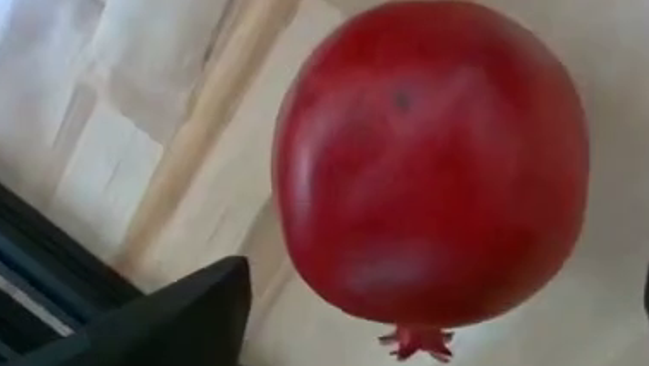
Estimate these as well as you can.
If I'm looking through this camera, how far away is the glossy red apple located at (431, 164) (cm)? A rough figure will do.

~11cm

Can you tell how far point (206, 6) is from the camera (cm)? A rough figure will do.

~19cm

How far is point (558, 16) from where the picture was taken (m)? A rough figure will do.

~0.15m

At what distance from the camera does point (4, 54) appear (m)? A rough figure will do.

~0.23m

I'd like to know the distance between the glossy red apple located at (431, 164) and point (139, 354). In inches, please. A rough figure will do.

~2in

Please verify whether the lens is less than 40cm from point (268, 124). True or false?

True

